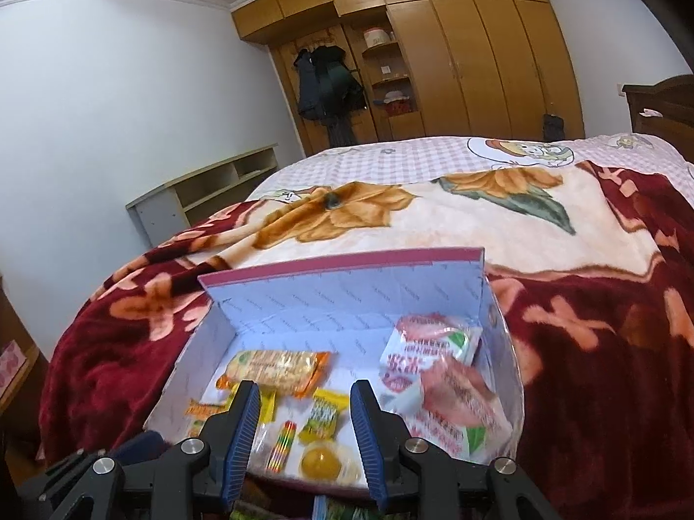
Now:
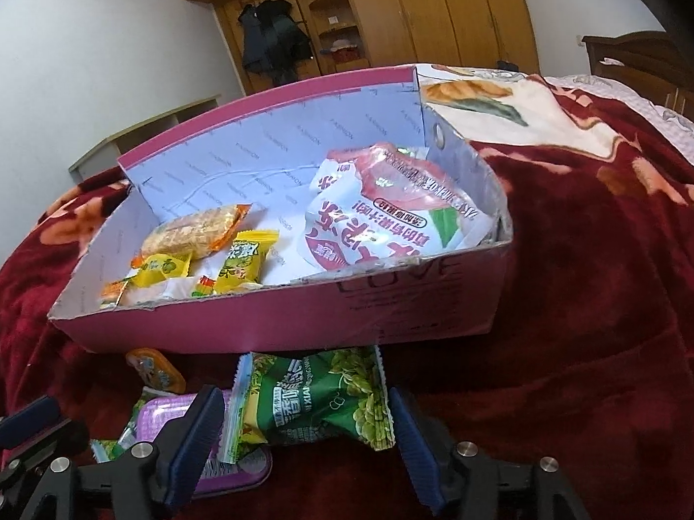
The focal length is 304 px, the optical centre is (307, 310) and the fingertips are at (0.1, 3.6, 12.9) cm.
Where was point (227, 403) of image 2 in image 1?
out of view
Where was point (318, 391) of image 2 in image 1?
out of view
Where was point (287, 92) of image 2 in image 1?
[366, 257]
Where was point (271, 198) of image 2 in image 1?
[342, 337]
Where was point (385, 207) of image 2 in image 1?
[437, 418]
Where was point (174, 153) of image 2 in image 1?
[255, 286]
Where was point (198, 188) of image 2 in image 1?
[275, 315]
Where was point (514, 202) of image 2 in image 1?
[539, 383]
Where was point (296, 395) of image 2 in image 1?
out of view
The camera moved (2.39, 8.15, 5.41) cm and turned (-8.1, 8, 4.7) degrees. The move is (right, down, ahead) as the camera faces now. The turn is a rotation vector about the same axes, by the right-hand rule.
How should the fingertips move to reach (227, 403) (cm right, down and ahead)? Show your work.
Match in image 1: out of view, so can't triangulate
Depth by eye ≈ 12.1 cm
Right of the camera ≈ -3.4 cm
Down from the camera ≈ 3.9 cm
Offset = (right, down, depth) - fingertips = (-3.4, 3.9, 12.1) - (0.1, 3.6, 12.9) = (-3.5, 0.3, -0.8) cm
Between the fingers? maybe
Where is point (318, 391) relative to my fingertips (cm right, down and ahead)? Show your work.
Match in image 1: out of view, so can't triangulate
Depth by eye ≈ 10.9 cm
Right of the camera = (x - centre x) * depth / focal length = (318 - 307) * 10.9 / 304 = 0.4 cm
Down from the camera = (y - centre y) * depth / focal length = (391 - 310) * 10.9 / 304 = 2.9 cm
Offset = (right, down, depth) - fingertips = (0.4, 2.9, 10.9) - (0.1, 3.6, 12.9) = (0.3, -0.7, -2.0) cm
Between the fingers? maybe
